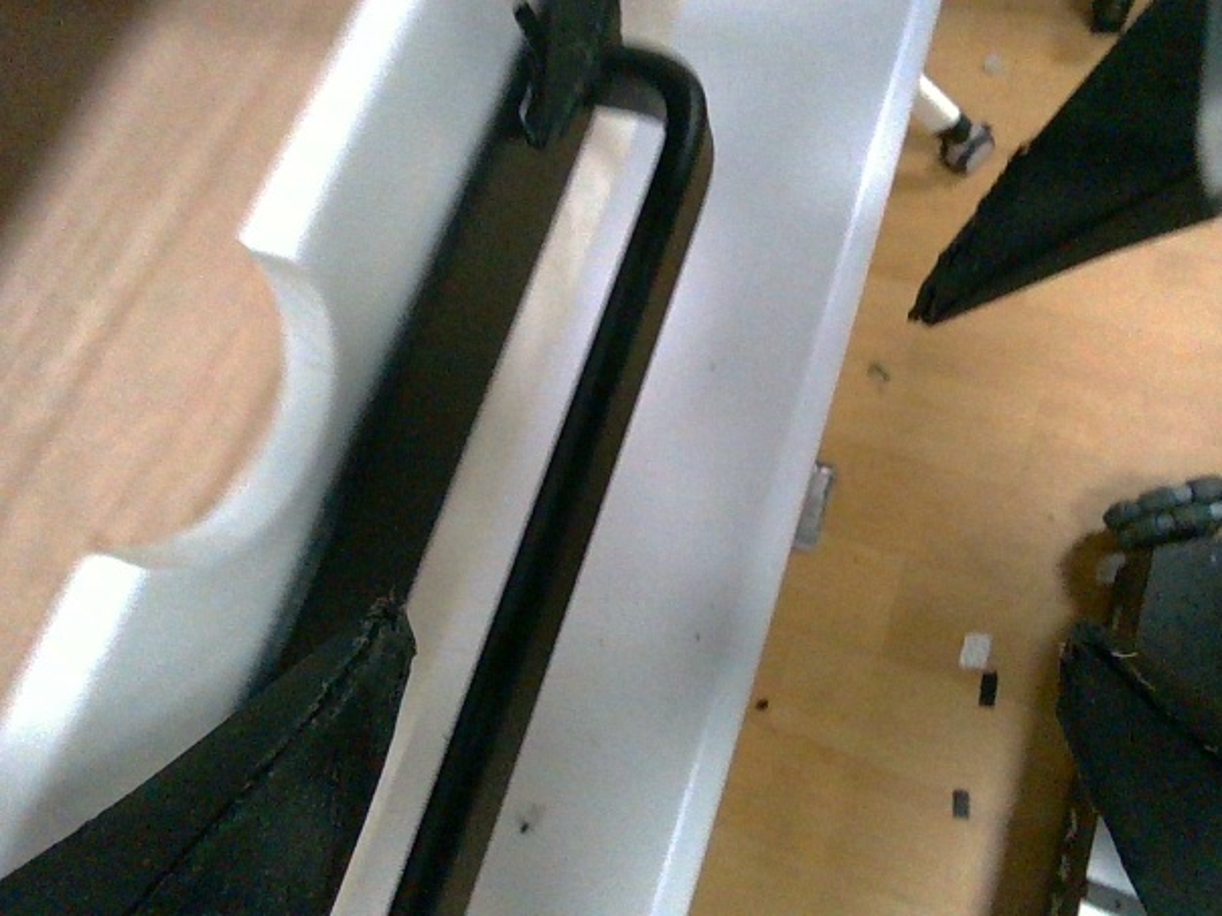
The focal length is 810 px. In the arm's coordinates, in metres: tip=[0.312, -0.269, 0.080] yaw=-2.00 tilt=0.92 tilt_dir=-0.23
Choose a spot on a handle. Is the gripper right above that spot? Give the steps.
Handle: pixel (578, 450)
Going straight down, the gripper lands at: (843, 737)
Offset right in the image: about -0.022 m
Offset up in the image: about 0.026 m
Image right, in the arm's axes = (cos(yaw), sin(yaw)) = (cos(-2.00), sin(-2.00)) = (-0.416, -0.909)
Image up, in the arm's axes = (-sin(yaw), cos(yaw)) = (0.909, -0.416)
Move = offset right * image right + offset up * image up = -0.022 * (-0.416, -0.909) + 0.026 * (0.909, -0.416) = (0.033, 0.009) m
Goal = tip + move = (0.312, -0.269) + (0.033, 0.009) = (0.345, -0.260) m
Length of the move = sqrt(0.033^2 + 0.009^2) = 0.034 m
Lined up (within 0.02 m)? 0.034 >= 0.02, so no
